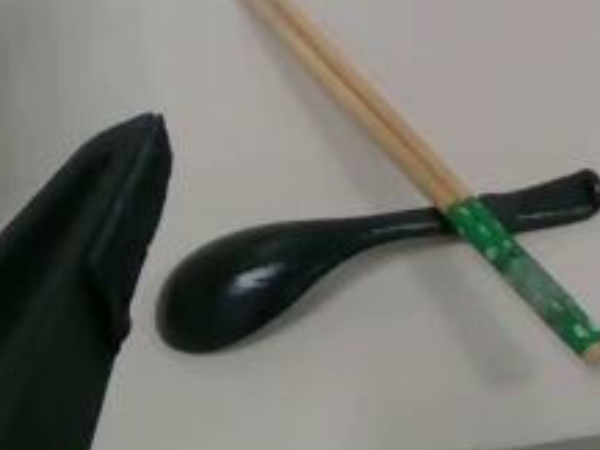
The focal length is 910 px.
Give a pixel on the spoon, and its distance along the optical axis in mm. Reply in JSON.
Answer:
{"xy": [264, 274], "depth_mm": 306}

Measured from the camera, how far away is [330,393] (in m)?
0.303

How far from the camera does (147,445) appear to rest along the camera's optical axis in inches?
11.96

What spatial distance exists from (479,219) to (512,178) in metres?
0.046

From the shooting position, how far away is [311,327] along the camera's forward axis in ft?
1.039

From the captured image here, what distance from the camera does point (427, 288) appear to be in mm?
319

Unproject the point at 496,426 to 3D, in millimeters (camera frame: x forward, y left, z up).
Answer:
(288, -64, -65)

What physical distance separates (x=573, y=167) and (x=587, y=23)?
7.9 cm

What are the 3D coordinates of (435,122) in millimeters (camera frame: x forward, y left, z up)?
(361, -55, 41)

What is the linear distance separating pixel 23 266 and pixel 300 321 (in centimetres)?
21.9

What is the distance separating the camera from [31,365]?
0.092 m

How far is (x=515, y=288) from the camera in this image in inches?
11.32

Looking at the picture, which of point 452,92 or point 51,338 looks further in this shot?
point 452,92

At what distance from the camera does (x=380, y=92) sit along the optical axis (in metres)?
0.374

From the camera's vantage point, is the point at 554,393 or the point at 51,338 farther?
the point at 554,393

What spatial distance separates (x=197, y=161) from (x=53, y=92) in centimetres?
7.6

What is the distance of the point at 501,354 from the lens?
301 mm
